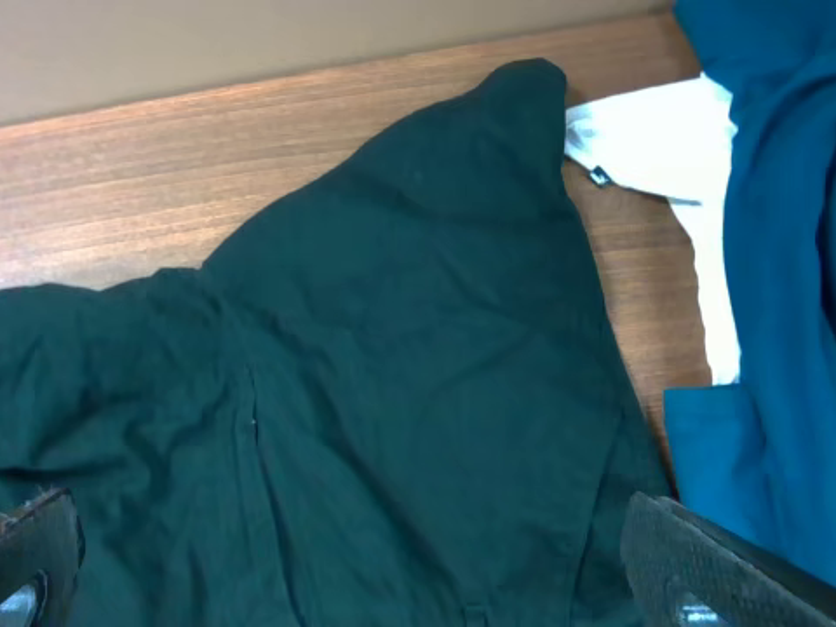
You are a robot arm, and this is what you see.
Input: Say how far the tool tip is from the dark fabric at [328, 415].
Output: 0.294m
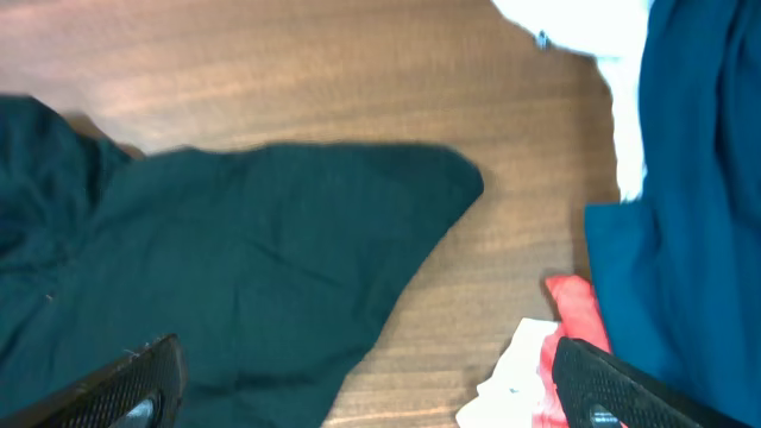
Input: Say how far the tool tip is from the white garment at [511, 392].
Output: 0.248m
